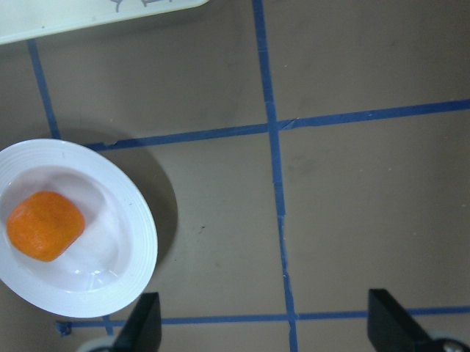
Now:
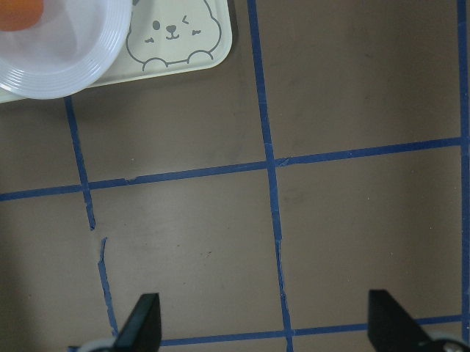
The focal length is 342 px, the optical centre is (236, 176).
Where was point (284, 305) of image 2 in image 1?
[286, 287]
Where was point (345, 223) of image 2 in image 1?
[360, 197]
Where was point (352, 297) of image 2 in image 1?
[365, 280]
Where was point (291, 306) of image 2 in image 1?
[294, 288]
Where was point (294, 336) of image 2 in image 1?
[297, 321]
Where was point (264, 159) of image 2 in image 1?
[265, 121]
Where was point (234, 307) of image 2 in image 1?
[230, 287]
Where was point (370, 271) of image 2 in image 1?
[387, 253]
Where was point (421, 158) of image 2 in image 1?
[458, 120]
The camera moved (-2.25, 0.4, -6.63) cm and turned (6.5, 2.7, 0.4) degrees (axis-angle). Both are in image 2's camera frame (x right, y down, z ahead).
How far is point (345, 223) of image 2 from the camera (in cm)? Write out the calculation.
In image 1: (360, 197)
Lens distortion: small
Without the rotation = (360, 197) rotated by (-6.5, -2.7, -0.4) degrees = (344, 235)
Parallax in y = 235 − 223 = 12 px
Pixels from centre = 235 − 176 = 59 px
Depth = (focal length × move down − pixels from centre × move ahead) ÷ parallax = (342 × 0.4 − 59 × (-6.63)) ÷ 12 = (136.8 − (-391.17)) ÷ 12 = 527.97 ÷ 12 = 44.0 cm
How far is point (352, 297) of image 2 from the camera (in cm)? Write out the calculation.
In image 1: (365, 280)
Lens distortion: small
Without the rotation = (365, 280) rotated by (-6.5, -2.7, -0.4) degrees = (353, 321)
Parallax in y = 321 − 297 = 24 px
Pixels from centre = 321 − 176 = 145 px
Depth = (focal length × move down − pixels from centre × move ahead) ÷ parallax = (342 × 0.4 − 145 × (-6.63)) ÷ 24 = (136.8 − (-961.35)) ÷ 24 = 1098.15 ÷ 24 = 45.8 cm
